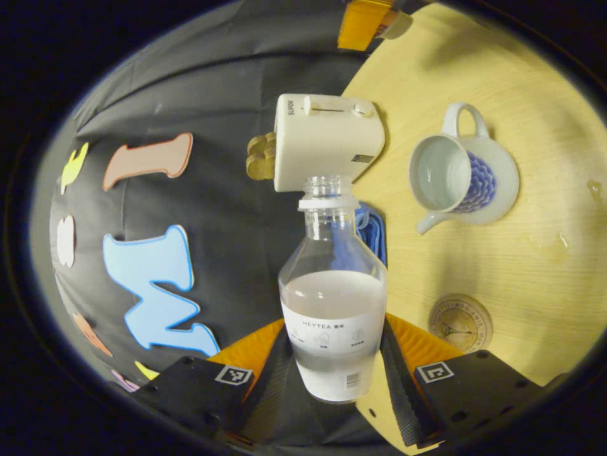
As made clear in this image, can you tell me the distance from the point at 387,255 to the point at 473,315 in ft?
0.626

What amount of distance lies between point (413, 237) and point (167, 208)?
504 millimetres

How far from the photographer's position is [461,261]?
17.5 cm

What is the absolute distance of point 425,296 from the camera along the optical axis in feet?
0.764

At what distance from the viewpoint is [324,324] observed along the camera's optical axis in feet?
0.286

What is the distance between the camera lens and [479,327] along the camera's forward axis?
0.133 m

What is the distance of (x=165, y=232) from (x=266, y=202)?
254 millimetres

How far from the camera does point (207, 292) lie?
404 mm

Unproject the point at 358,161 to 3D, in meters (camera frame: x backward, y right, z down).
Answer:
(-0.310, 0.089, -0.127)

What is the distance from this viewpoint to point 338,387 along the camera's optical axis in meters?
0.094

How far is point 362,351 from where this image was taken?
9.1 cm

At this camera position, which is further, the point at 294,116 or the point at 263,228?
the point at 263,228

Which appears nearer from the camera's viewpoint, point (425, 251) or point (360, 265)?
point (360, 265)

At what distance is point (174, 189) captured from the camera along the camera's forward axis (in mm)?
398

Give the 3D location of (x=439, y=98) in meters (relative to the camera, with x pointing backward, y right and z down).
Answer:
(-0.161, 0.164, -0.193)

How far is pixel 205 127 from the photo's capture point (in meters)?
0.385

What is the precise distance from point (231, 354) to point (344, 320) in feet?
0.222

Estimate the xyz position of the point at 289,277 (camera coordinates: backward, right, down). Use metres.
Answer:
(-0.102, -0.008, 0.029)

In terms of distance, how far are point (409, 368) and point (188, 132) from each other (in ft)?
1.893

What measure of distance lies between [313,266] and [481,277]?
0.626ft

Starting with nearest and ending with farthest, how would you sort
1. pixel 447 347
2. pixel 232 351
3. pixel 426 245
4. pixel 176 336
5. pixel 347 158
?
pixel 447 347 → pixel 232 351 → pixel 426 245 → pixel 347 158 → pixel 176 336

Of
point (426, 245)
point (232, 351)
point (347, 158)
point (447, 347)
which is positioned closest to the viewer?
point (447, 347)

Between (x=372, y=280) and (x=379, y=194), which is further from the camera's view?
(x=379, y=194)
